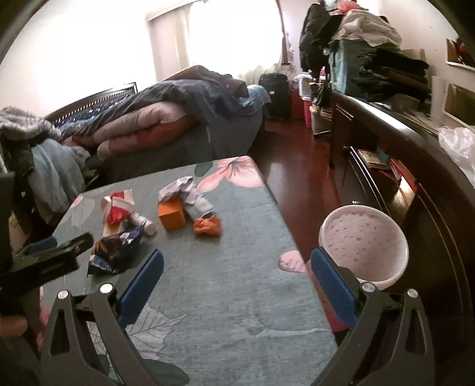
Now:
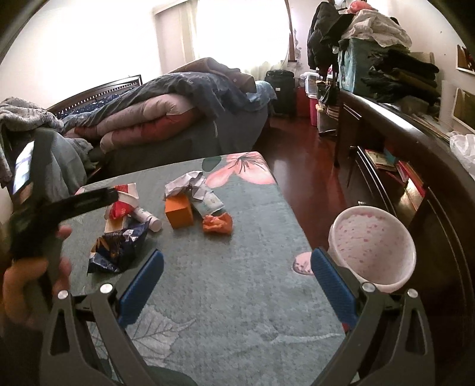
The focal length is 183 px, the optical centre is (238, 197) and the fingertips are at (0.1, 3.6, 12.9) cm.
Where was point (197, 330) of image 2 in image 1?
[188, 325]
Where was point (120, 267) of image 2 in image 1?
[118, 268]
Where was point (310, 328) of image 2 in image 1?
[295, 323]
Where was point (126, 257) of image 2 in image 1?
[123, 258]
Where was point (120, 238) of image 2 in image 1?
[117, 241]
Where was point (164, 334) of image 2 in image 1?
[157, 329]
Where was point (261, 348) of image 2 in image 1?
[247, 341]
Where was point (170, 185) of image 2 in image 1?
[163, 191]
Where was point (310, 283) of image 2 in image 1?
[295, 280]
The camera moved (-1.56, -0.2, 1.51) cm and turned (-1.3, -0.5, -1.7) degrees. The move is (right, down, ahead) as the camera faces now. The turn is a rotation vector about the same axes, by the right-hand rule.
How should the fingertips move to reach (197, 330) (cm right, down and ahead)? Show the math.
Match in image 1: (188, 325)
Lens distortion: too large to triangulate
Depth by eye ≈ 14.6 cm
Right of the camera ≈ -4.1 cm
Down from the camera ≈ 13.5 cm
From the fingertips = (right, down, depth) - fingertips = (-4.1, 13.5, 14.6) - (0.1, 3.6, 12.9) = (-4.2, 9.9, 1.7) cm
Between the fingers? no
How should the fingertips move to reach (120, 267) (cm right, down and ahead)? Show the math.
Match in image 1: (118, 268)
Lens distortion: too large to triangulate
Depth by eye ≈ 20.5 cm
Right of the camera ≈ -16.5 cm
Down from the camera ≈ 9.8 cm
From the fingertips = (right, down, depth) - fingertips = (-16.5, 9.8, 20.5) - (0.1, 3.6, 12.9) = (-16.6, 6.2, 7.6) cm
Between the fingers? no
